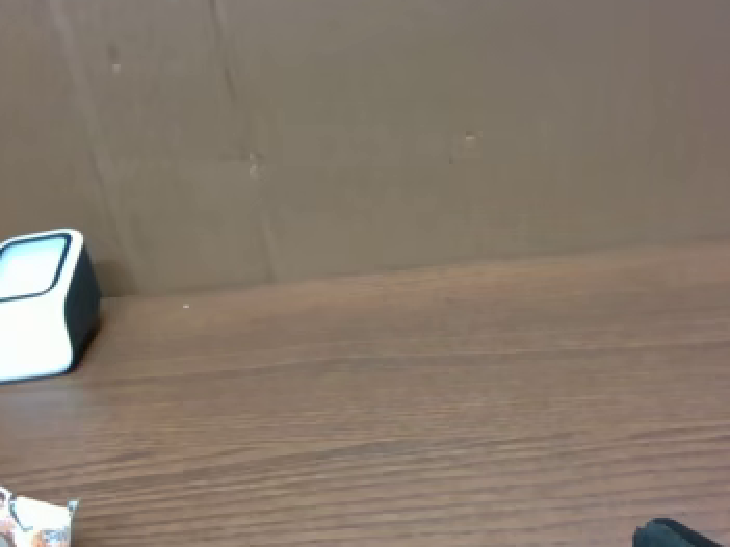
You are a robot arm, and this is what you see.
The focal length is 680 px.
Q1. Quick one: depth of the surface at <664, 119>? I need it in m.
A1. 0.558

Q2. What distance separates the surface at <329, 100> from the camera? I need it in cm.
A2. 57.7

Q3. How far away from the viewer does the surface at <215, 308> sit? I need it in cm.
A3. 61.3

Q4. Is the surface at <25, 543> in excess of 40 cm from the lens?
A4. no

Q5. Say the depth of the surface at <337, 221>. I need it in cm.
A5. 62.2

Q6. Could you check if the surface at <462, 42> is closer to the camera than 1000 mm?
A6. yes

